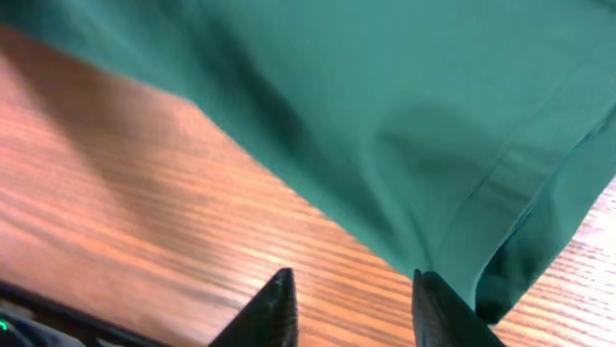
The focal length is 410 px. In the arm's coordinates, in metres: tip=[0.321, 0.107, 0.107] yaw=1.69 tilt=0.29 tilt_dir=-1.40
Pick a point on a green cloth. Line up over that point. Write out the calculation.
Green cloth: at (441, 59)
Spot straight below the gripper: (434, 111)
Error right in the picture ~ 0.001 m
Error up in the picture ~ 0.025 m
Picture right, in the arm's axes = (cos(yaw), sin(yaw)) = (cos(1.69), sin(1.69)) = (-0.119, 0.993)
Picture up, in the arm's axes = (-sin(yaw), cos(yaw)) = (-0.993, -0.119)
Move = error right * picture right + error up * picture up = 0.001 * (-0.119, 0.993) + 0.025 * (-0.993, -0.119) = (-0.025, -0.002) m
Goal = tip + move = (0.321, 0.107) + (-0.025, -0.002) = (0.296, 0.105) m
Distance to move = sqrt((-0.025)**2 + (-0.002)**2) = 0.025 m
Lined up before the move (within 0.02 m)? 0.025 >= 0.02, so no
